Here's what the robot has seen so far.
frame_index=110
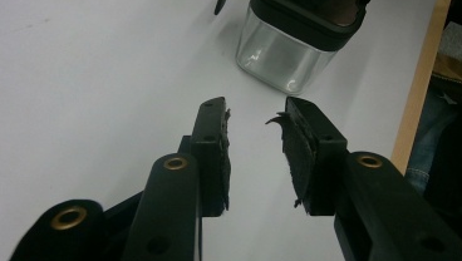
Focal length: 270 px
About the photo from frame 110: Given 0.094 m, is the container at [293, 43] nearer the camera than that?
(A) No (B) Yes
A
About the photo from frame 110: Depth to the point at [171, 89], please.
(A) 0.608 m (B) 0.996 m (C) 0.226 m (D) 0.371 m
C
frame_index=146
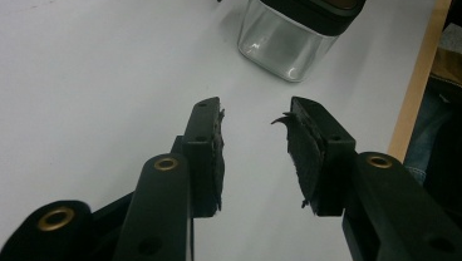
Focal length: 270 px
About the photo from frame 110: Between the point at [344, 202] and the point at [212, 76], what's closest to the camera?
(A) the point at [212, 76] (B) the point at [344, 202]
B
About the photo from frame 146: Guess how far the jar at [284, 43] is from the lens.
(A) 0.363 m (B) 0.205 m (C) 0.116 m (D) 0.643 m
B
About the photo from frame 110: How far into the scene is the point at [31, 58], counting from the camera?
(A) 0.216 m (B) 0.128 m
A
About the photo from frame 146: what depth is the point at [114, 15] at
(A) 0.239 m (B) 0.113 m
A
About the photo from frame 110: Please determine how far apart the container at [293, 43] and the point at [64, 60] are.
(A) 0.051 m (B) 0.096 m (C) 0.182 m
C
